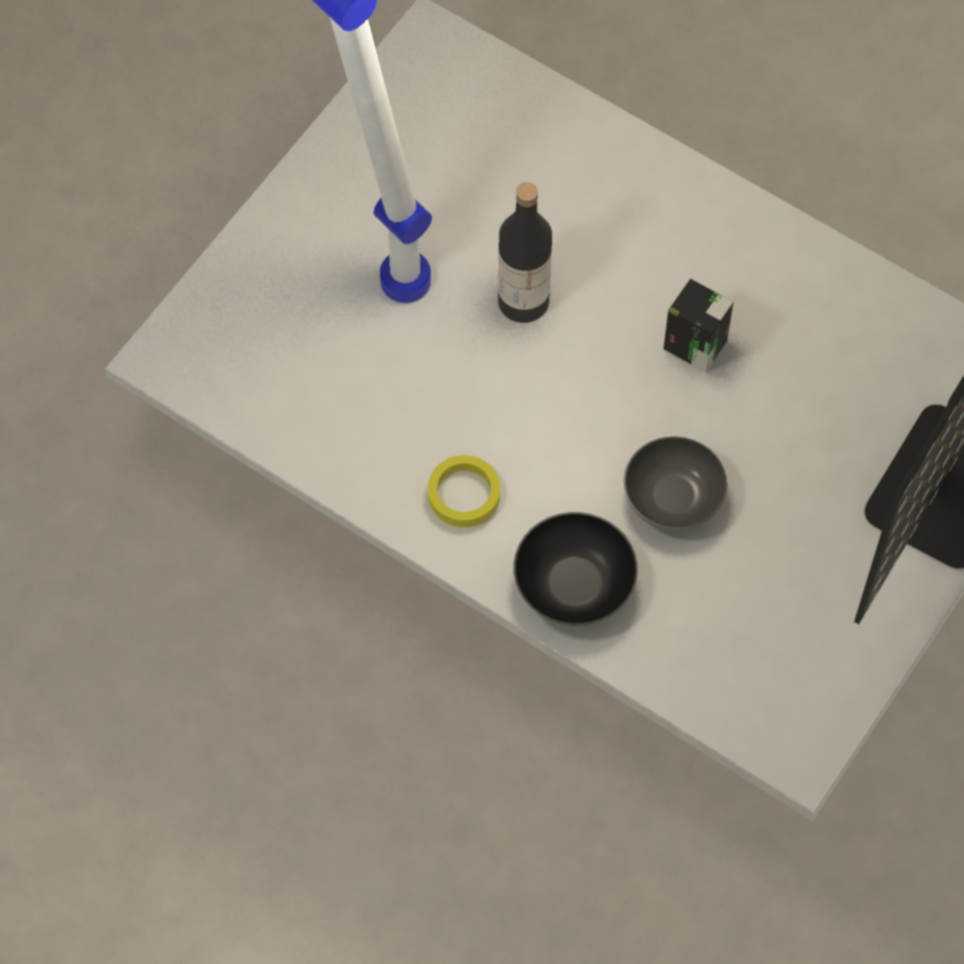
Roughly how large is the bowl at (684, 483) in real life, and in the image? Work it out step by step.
Real size: about 14.4 cm
Edges: (624, 483), (726, 483)
Apparent size = 726 - 624 = 102 px
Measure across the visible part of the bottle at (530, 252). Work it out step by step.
Real size: about 7.3 cm
Edges: (498, 252), (550, 252)
Apparent size = 550 - 498 = 52 px
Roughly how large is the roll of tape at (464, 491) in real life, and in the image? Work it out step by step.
Real size: about 10.1 cm
Edges: (428, 491), (499, 491)
Apparent size = 499 - 428 = 71 px
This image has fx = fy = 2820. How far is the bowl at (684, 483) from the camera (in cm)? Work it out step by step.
Distance = focal length * real size / apparent size = 2820 * 14.4 / 102 = 398.1 cm
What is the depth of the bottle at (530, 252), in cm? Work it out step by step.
Distance = focal length * real size / apparent size = 2820 * 7.3 / 52 = 395.9 cm
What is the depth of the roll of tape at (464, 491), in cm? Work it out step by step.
Distance = focal length * real size / apparent size = 2820 * 10.1 / 71 = 401.2 cm
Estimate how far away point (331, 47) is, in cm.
511.1
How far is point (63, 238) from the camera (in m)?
4.933
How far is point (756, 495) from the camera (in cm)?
400.1
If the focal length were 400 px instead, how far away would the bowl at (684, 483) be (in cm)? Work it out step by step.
Distance = focal length * real size / apparent size = 400 * 14.4 / 102 = 56.5 cm
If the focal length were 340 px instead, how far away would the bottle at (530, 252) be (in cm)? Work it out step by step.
Distance = focal length * real size / apparent size = 340 * 7.3 / 52 = 47.7 cm
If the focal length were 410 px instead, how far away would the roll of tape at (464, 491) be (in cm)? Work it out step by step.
Distance = focal length * real size / apparent size = 410 * 10.1 / 71 = 58.3 cm
